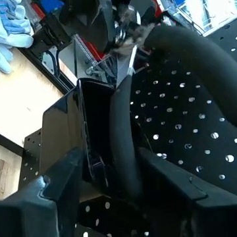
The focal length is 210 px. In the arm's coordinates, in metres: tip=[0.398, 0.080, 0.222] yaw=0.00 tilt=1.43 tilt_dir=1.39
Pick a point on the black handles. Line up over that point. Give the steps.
Black handles: at (121, 145)
Going straight down, the gripper lands at: (96, 161)
Error right in the picture ≈ -0.009 m, ignoring height (the point only appears right of the landing spot because of the viewpoint)
Error up in the picture ≈ -0.009 m, ignoring height (the point only appears above the landing spot because of the viewpoint)
Picture right, in the arm's axes = (cos(yaw), sin(yaw)) = (cos(0.00), sin(0.00)) = (1.000, 0.000)
Picture up, in the arm's axes = (-sin(yaw), cos(yaw)) = (0.000, 1.000)
Move = error right × picture right + error up × picture up = -0.009 × (1.000, 0.000) + (-0.009) × (0.000, 1.000) = (-0.009, -0.009) m
Goal = tip + move = (0.398, 0.080) + (-0.009, -0.009) = (0.389, 0.071) m
Distance to move = √((-0.009)² + (-0.009)²) = 0.013 m
Lined up before the move (within 0.02 m)? 0.013 < 0.02, so yes
